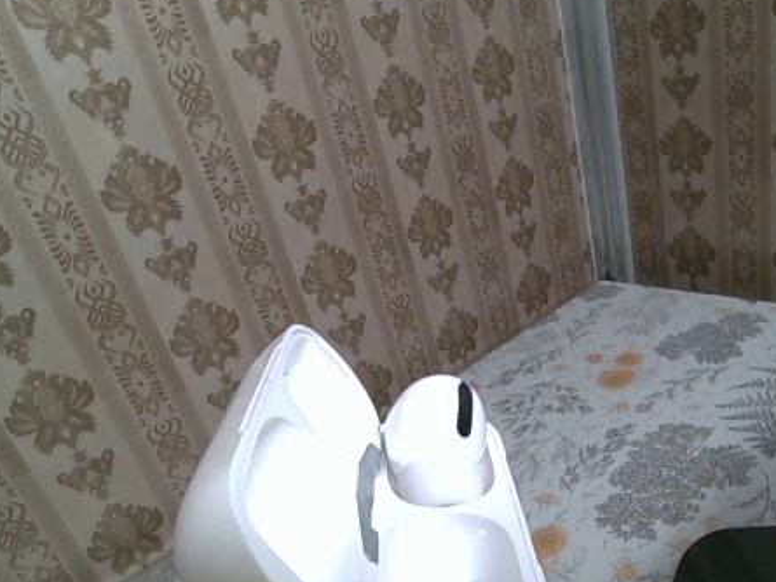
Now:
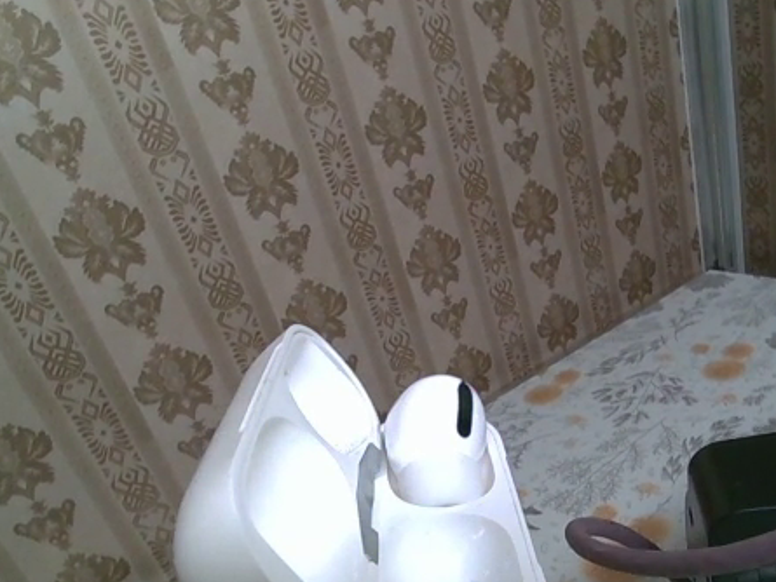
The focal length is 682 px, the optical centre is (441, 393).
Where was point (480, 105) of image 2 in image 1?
[371, 119]
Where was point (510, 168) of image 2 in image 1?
[403, 182]
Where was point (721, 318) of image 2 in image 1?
[613, 327]
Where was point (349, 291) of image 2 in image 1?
[241, 309]
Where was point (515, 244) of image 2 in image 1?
[411, 258]
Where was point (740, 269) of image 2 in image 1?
[630, 279]
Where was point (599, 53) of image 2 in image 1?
[488, 70]
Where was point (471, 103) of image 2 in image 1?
[362, 118]
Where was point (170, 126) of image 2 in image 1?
[36, 137]
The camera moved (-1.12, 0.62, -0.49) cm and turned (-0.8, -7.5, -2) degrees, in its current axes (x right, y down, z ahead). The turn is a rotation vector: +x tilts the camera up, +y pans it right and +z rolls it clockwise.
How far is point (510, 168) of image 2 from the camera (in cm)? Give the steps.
Same point in image 1: (403, 182)
Lens distortion: small
Without the rotation = (403, 182) rotated by (0.8, 7.5, 2) degrees = (500, 171)
Parallax in x = 500 − 510 = -10 px
Pixels from centre = 500 − 441 = 59 px
Depth = (focal length × move right − pixels from centre × move ahead) ÷ parallax = (682 × (-1.12) − 59 × (-0.49)) ÷ (-10) = (-763.84 − (-28.91)) ÷ (-10) = -734.93 ÷ (-10) = 73.5 cm
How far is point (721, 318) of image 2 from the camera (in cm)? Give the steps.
Same point in image 1: (613, 327)
Lens distortion: small
Without the rotation = (613, 327) rotated by (0.8, 7.5, 2) degrees = (715, 322)
Parallax in x = 715 − 721 = -6 px, too small to triangulate
Estimated depth ≈ 77.1 cm
